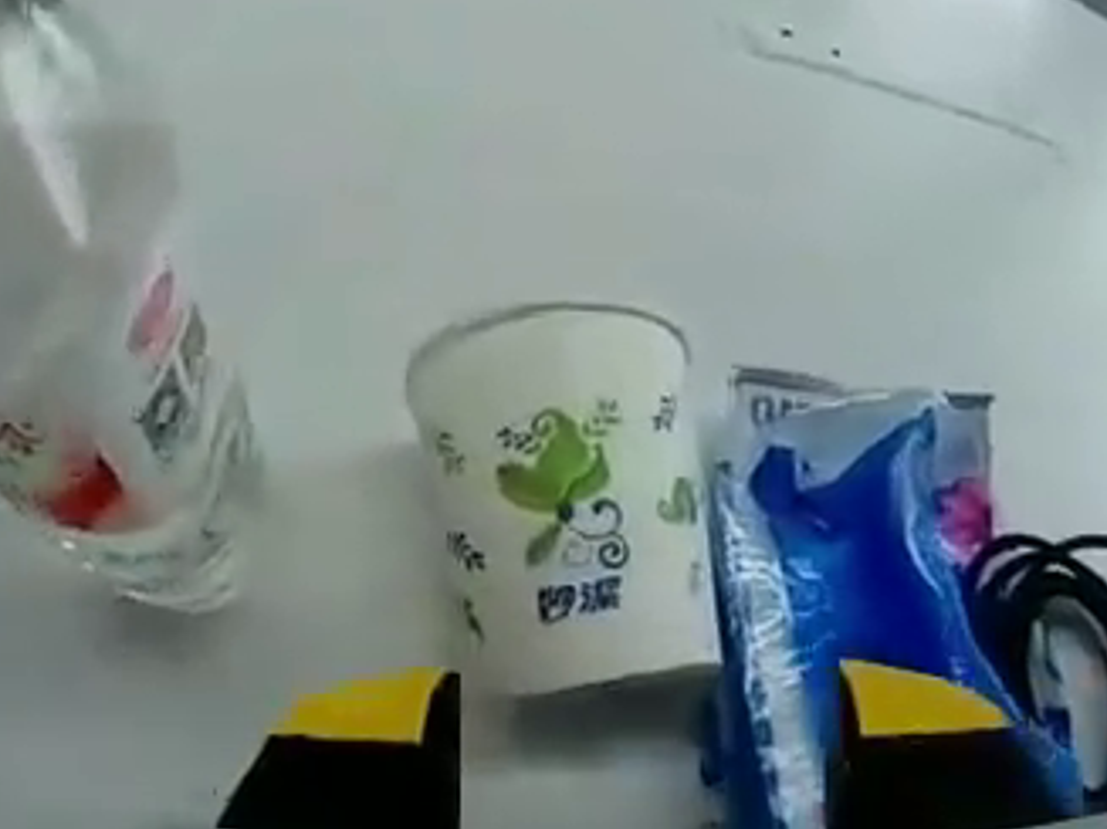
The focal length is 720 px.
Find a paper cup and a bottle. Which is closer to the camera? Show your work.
Paper cup: pixel (560, 438), depth: about 14.4 cm
Bottle: pixel (62, 336), depth: about 7.0 cm
Comparison: 7.0 < 14.4
Closer: bottle
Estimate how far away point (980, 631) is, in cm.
18.4
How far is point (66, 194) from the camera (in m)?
0.065
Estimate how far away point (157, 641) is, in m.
0.143
